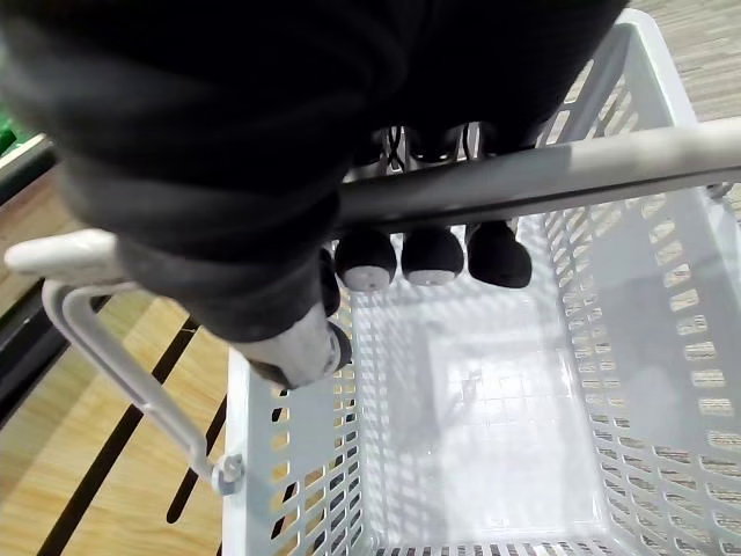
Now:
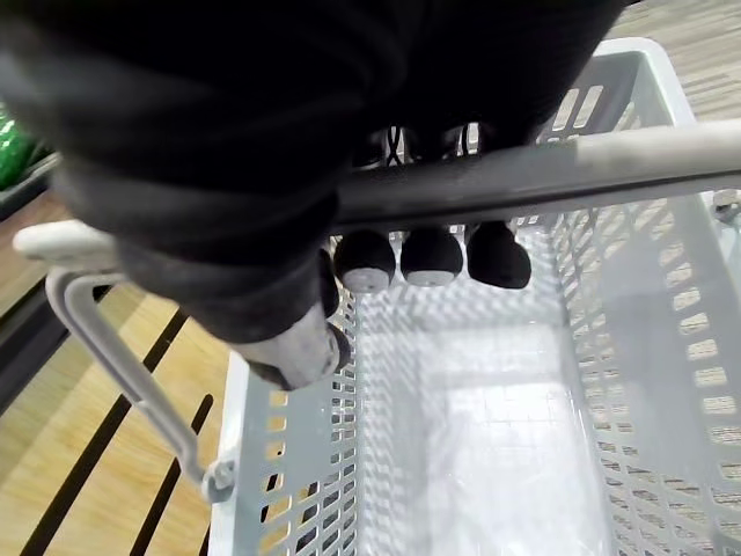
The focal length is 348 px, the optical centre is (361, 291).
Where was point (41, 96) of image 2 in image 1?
on the gripper
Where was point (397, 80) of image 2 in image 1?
on the gripper
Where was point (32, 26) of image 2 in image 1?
on the gripper
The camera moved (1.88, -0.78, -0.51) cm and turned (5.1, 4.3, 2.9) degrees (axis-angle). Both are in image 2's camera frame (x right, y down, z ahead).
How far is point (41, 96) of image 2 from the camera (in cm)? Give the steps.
In image 1: it moves with the camera, so can't triangulate
Depth by eye ≈ 4.1 cm
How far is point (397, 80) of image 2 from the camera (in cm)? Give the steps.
In image 1: it moves with the camera, so can't triangulate
Depth by eye ≈ 6.0 cm
